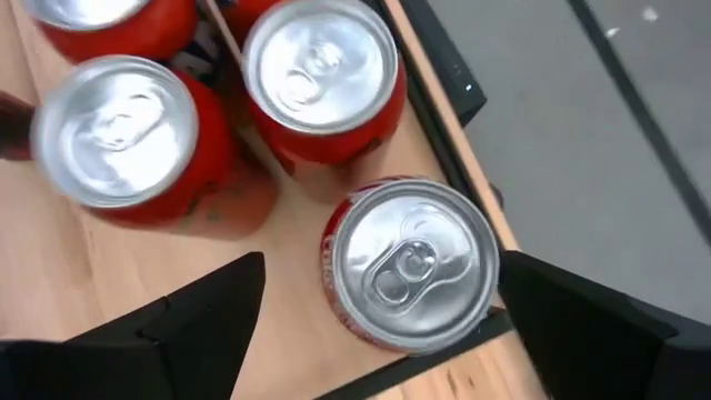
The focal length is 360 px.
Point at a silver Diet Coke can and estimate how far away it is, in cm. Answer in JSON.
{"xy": [411, 251], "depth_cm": 11.9}
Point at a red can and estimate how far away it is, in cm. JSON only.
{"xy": [139, 155], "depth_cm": 12.3}
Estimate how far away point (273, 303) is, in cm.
29.7
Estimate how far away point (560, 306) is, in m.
0.08
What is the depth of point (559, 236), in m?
1.21
